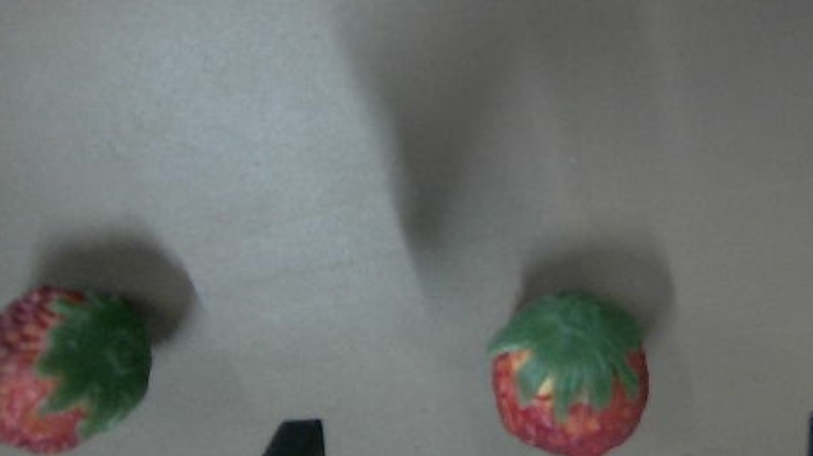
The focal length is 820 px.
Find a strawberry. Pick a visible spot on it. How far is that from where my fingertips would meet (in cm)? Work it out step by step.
Where the fingertips would meet: pixel (562, 438), depth ≈ 16.0 cm
Strawberry: pixel (60, 361), depth ≈ 15.2 cm
Ahead = object depth - fingertip depth = 15.2 - 16.0 = -0.8 cm
Right of the fingertips ≈ -9.4 cm
Down from the fingertips ≈ -1.7 cm
Straight-line distance = √(ahead² + right² + down²) = √((-0.8)² + (-9.4)² + (-1.7)²) = 9.6 cm
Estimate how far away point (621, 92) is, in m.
0.152
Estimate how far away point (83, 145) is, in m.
0.159
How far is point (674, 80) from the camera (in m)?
0.151
